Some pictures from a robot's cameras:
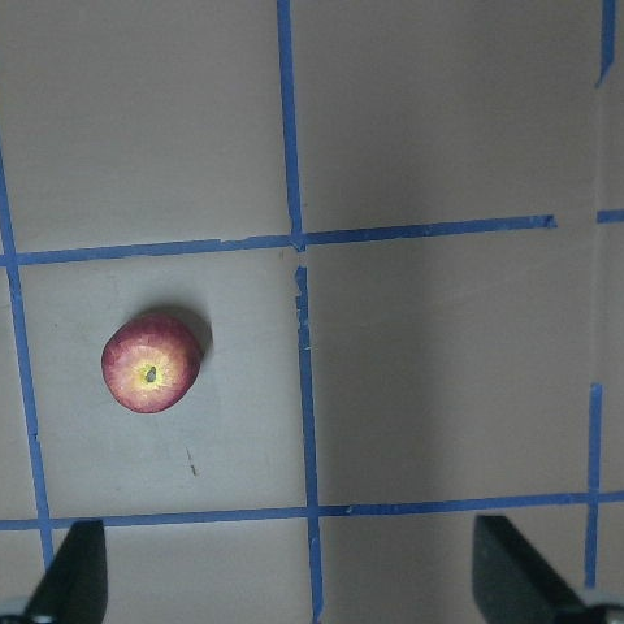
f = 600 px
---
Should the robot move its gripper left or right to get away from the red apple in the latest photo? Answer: right
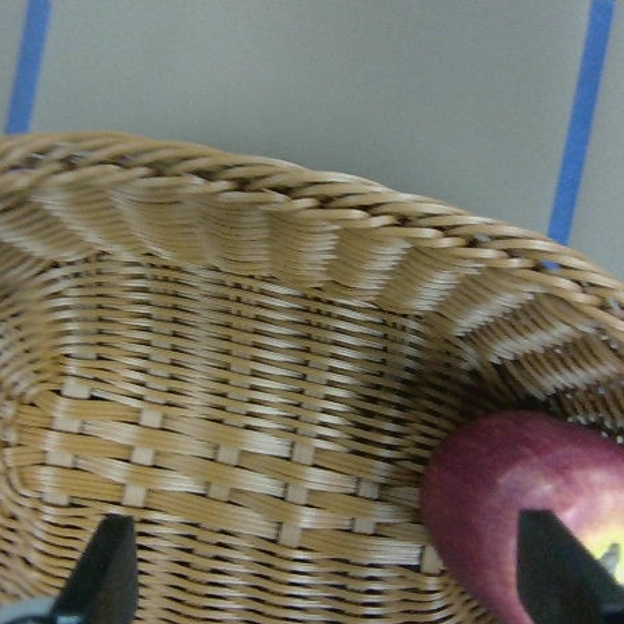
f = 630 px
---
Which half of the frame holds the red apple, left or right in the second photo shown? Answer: right
